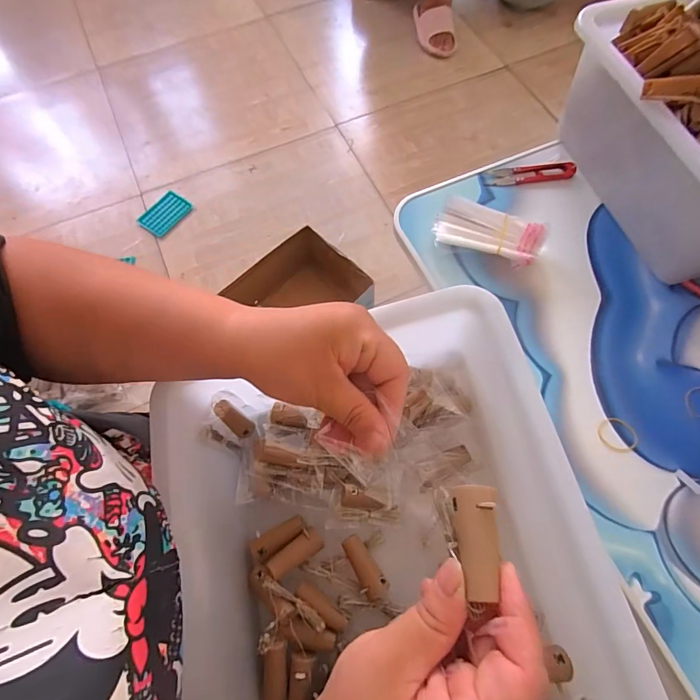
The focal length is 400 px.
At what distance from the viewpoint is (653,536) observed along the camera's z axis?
0.32 m

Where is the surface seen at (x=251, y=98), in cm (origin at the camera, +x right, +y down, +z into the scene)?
(-31.6, -80.9, 130.1)

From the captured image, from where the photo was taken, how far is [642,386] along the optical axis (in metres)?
0.37

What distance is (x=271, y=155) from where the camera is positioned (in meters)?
1.20

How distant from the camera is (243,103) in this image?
1298 mm

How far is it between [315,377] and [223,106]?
4.592 feet

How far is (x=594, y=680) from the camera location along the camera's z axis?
28.5 centimetres

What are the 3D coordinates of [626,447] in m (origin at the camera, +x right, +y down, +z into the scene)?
(0.237, 0.083, 0.348)

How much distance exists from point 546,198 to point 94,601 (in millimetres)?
522

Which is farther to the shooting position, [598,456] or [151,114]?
[151,114]

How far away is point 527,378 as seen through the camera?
33.5 centimetres

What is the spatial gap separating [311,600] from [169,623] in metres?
0.14

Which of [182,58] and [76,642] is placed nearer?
[76,642]

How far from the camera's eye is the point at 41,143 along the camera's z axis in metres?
1.31

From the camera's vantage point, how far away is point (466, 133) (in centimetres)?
121.2

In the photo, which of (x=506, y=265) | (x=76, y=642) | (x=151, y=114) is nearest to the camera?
(x=76, y=642)

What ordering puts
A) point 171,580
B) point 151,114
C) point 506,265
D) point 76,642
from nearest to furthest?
point 76,642, point 171,580, point 506,265, point 151,114

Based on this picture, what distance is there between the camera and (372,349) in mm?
229

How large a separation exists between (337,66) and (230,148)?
1.598 feet

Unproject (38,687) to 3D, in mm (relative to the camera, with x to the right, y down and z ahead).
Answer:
(-133, 144, 173)

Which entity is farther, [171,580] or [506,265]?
[506,265]

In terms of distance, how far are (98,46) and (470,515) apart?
73.36 inches

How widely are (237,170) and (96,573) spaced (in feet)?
3.85
